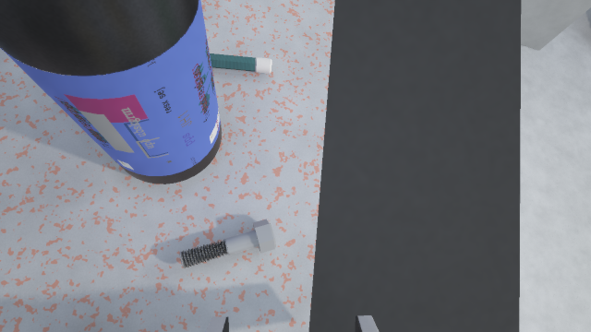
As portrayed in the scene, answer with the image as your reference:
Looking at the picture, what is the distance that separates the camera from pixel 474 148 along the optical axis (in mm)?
241

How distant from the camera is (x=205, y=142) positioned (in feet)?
0.596

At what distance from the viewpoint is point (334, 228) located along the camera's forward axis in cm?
20.5

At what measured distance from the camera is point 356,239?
0.205 metres

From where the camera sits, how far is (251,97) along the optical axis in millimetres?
230

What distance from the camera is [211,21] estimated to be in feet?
0.817

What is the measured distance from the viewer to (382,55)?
26.0cm

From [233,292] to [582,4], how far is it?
147.0 cm

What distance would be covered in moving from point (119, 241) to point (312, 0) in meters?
0.227

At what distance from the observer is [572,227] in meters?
1.031

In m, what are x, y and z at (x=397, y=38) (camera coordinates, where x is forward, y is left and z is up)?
(0.269, -0.083, 0.104)

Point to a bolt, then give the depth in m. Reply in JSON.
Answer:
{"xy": [232, 244], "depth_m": 0.181}

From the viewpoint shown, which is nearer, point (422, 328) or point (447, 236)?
point (422, 328)

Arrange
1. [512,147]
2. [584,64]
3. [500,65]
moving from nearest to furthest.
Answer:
[512,147] → [500,65] → [584,64]

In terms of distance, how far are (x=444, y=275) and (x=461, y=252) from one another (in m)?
0.020

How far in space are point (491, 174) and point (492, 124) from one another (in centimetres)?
4.2

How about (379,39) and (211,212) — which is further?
(379,39)

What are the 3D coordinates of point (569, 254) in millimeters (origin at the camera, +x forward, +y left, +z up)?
(997, -827, -266)

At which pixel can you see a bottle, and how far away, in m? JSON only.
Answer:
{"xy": [125, 77], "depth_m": 0.106}
